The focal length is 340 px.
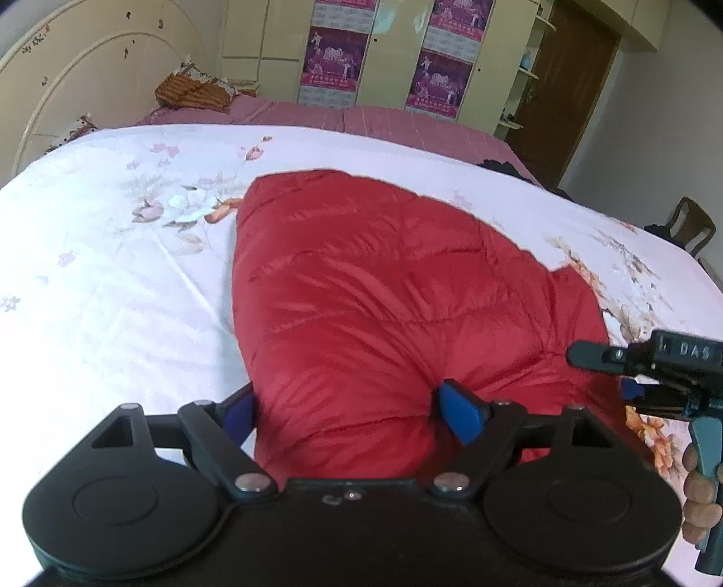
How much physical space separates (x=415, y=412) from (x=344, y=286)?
0.067 meters

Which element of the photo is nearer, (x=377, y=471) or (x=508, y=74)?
(x=377, y=471)

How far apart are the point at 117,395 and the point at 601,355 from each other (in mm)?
292

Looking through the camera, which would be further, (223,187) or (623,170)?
(623,170)

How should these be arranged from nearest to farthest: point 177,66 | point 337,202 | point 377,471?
point 377,471 → point 337,202 → point 177,66

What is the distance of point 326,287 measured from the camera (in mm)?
156

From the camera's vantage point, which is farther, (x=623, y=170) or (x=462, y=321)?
(x=623, y=170)

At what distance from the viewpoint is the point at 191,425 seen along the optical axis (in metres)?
0.078

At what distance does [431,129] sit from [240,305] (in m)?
1.740

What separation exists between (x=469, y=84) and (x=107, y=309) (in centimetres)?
254.7

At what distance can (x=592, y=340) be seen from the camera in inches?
6.97

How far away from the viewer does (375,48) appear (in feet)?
5.687

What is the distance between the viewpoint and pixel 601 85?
2.092 meters

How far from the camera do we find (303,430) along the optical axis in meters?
0.114

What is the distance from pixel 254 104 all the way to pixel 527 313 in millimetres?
1753

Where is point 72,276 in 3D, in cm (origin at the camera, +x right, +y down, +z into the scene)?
(-23.8, -2.3, 20.5)

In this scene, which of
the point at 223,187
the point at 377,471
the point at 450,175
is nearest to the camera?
the point at 377,471

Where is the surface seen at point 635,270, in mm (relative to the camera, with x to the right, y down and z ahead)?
(515, -62, 452)

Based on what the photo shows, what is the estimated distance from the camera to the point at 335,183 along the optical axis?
22.1 cm

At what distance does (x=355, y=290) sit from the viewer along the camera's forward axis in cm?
15.6

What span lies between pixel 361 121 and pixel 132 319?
1513 mm

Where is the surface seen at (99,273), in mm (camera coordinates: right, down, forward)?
(-211, -25, 216)

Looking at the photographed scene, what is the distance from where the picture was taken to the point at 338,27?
5.254 feet
